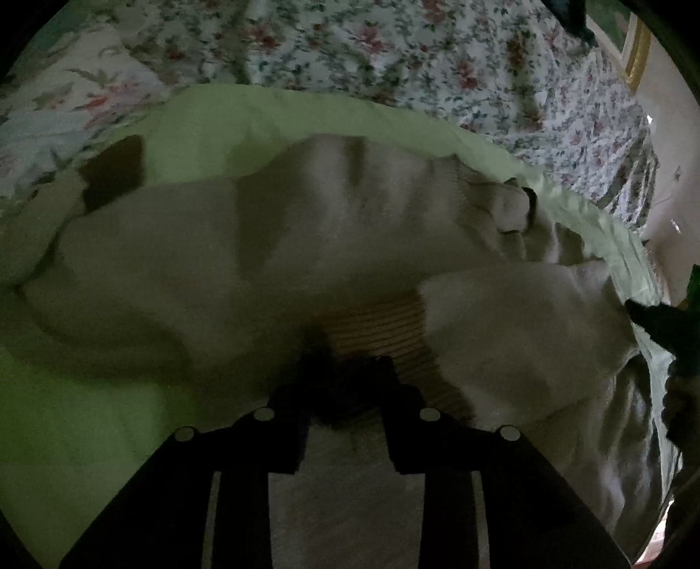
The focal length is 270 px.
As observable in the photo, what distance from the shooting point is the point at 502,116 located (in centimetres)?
30.8

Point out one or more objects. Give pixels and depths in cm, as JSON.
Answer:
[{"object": "sleeve", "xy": [516, 332], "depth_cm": 15.2}, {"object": "sweater", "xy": [271, 244], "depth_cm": 15.8}, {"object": "ribbed cuff", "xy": [376, 328], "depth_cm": 13.1}]

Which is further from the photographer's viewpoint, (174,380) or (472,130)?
(472,130)

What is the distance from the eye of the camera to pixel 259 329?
131 mm

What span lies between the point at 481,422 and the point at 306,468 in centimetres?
9.8

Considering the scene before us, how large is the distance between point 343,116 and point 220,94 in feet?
0.514

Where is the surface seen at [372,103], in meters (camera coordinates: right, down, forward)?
(0.036, -0.254, 0.295)

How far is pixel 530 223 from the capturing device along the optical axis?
0.826 feet

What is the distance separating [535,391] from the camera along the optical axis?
0.446 ft

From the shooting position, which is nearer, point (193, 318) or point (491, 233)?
point (193, 318)

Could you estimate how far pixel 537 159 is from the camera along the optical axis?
0.366 meters

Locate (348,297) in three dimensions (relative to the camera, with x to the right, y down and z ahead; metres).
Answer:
(0.002, 0.003, 0.153)

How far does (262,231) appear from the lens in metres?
0.162

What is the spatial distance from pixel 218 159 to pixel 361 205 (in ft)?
0.416

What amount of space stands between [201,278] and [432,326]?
0.135 meters

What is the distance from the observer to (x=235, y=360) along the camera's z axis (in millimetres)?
120

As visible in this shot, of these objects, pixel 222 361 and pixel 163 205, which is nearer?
pixel 222 361

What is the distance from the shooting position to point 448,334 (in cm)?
14.6
